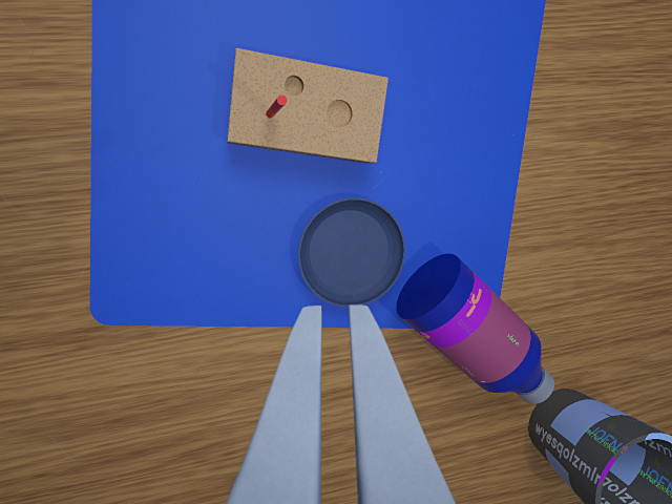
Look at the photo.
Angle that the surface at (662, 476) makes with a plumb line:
5 degrees
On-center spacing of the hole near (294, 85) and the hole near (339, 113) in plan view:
3 centimeters
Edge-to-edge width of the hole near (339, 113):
2 centimeters
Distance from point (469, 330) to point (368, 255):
9 centimeters
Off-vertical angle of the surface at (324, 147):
90 degrees
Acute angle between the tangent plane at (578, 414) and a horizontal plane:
84 degrees
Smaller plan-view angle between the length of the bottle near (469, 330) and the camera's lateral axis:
42 degrees
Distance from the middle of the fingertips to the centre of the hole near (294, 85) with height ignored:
9 centimeters
